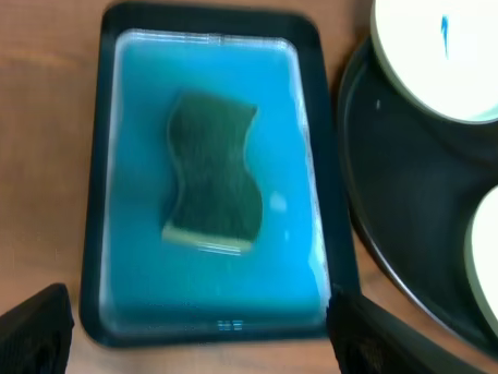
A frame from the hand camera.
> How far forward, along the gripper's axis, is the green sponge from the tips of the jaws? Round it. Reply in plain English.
The along-axis distance from the fingertips to the green sponge works out to 6 in.
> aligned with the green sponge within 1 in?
nope
